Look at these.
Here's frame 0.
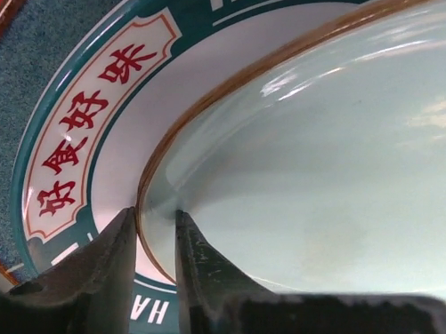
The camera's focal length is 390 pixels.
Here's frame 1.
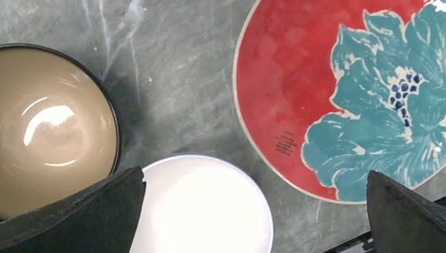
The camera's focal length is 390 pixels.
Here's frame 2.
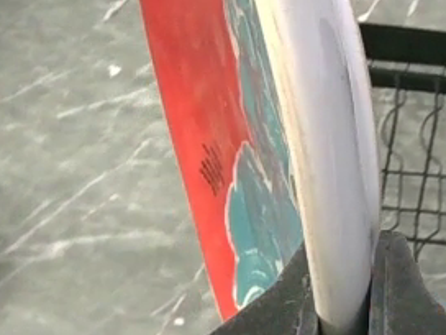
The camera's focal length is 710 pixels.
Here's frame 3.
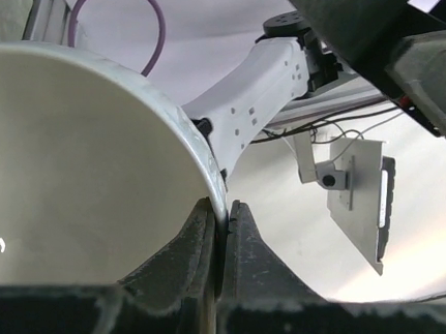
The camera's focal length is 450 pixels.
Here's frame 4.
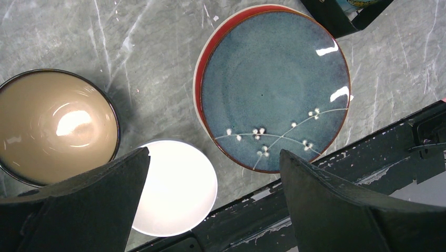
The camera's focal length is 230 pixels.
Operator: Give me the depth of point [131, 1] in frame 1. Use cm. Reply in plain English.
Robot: I'd say 33.1 cm.
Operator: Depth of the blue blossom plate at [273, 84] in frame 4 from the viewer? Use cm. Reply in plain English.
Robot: The camera is 31.6 cm from the blue blossom plate at [273, 84] in frame 4.
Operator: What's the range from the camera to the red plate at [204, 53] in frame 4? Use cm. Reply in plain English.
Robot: The depth is 27.8 cm.
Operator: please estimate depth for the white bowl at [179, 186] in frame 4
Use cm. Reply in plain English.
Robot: It's about 28.3 cm away.
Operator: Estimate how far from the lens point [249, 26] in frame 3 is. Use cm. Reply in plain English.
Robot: Roughly 60.6 cm from the viewpoint.
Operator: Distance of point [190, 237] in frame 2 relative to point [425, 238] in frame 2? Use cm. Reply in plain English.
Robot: My estimate is 20.1 cm.
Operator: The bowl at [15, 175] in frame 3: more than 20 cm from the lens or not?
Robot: nope
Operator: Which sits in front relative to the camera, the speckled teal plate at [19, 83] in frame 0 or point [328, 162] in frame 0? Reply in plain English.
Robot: The speckled teal plate at [19, 83] in frame 0 sits closer.
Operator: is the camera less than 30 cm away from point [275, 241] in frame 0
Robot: yep
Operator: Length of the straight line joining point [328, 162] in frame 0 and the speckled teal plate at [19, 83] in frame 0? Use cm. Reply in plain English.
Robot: It comes to 11.0 cm.
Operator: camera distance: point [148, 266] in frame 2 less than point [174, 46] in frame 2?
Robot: nope
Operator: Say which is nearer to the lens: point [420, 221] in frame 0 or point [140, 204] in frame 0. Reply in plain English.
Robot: Point [140, 204] in frame 0.
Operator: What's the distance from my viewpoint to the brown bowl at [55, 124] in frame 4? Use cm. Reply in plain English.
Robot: Estimated at 26.9 cm.
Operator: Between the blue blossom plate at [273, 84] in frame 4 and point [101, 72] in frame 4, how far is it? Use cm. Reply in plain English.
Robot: It comes to 22.8 cm.
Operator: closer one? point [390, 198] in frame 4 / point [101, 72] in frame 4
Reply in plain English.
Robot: It looks like point [390, 198] in frame 4 is nearer.
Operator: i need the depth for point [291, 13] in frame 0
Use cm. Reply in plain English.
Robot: Its depth is about 10.9 cm.
